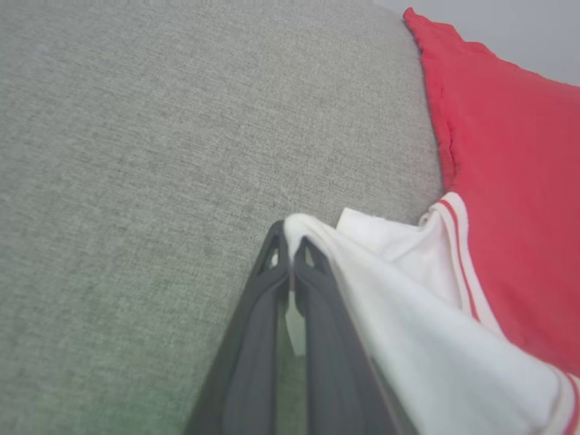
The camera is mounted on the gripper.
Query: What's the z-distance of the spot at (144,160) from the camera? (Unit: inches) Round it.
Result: Roughly 5 inches from the viewpoint.
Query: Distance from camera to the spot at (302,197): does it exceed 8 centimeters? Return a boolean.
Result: true
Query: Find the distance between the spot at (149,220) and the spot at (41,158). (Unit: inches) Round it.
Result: approx 2 inches
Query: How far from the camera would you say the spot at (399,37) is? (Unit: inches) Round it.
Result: About 10 inches from the camera.
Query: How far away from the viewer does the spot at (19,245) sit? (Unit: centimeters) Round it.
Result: Roughly 10 centimeters from the viewpoint.
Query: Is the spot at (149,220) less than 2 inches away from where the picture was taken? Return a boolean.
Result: false
